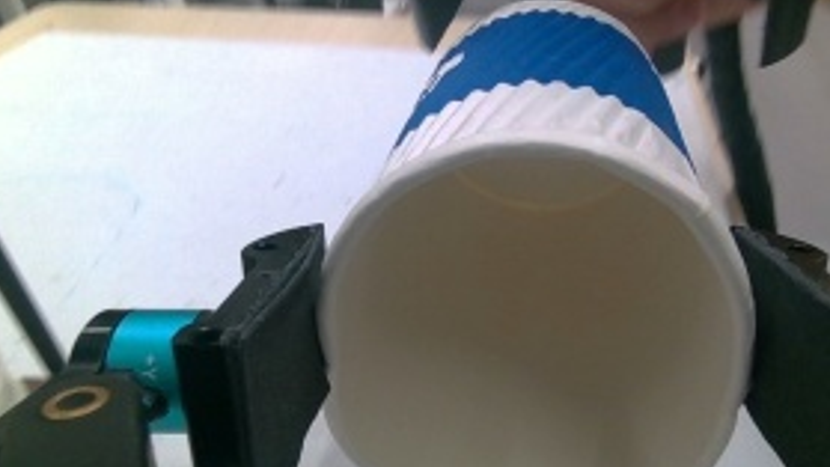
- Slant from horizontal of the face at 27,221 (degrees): 0
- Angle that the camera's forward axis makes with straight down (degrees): 52
